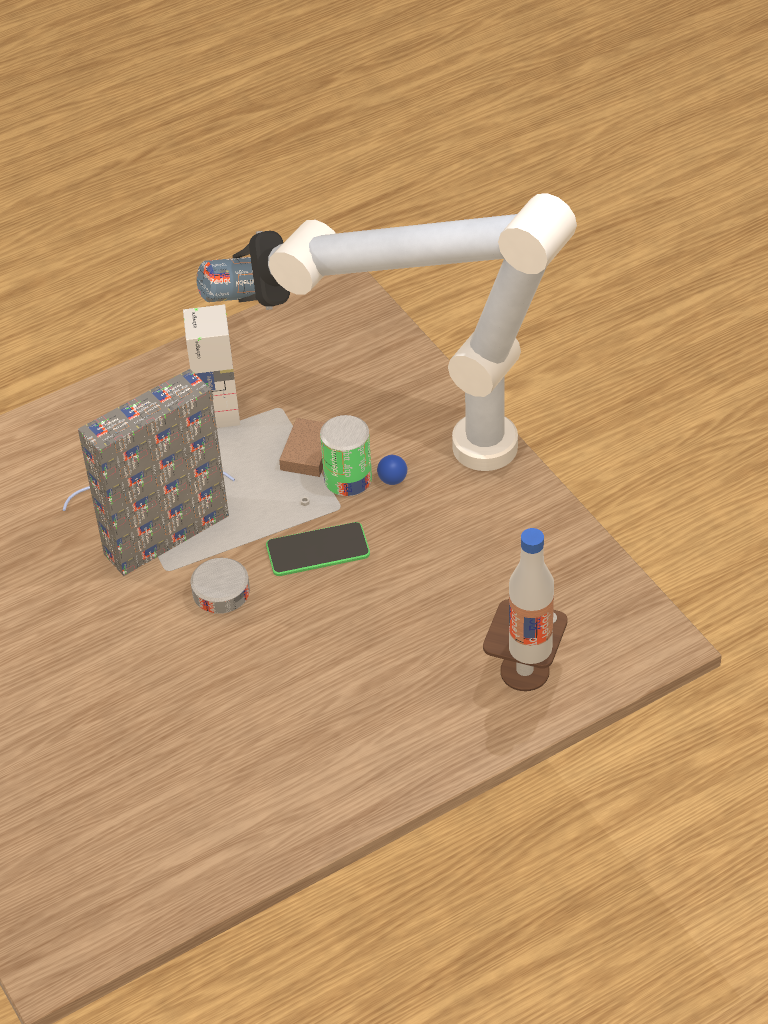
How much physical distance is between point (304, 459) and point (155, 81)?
2.195 metres

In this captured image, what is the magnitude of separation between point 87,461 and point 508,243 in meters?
0.677

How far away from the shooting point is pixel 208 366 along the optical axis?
3.323 metres

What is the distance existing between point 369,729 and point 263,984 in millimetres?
767

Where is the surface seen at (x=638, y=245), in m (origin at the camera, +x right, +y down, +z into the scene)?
(0.564, -0.591, 4.787)

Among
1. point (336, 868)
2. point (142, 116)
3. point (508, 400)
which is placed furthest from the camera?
point (142, 116)

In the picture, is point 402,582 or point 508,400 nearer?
point 402,582

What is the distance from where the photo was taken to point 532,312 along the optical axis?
4.655 metres

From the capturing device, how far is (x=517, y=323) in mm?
3116

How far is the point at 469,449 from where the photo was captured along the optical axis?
10.909ft

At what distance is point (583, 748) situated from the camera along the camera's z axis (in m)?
3.884

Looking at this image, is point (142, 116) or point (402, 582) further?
point (142, 116)

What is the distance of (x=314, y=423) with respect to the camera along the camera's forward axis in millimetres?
3389

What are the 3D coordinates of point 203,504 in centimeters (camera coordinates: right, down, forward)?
(-27.1, -1.1, 324.2)

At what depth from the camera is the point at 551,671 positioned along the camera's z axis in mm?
3075

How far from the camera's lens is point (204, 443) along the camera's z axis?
10.361 ft

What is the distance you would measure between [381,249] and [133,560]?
1.946 feet
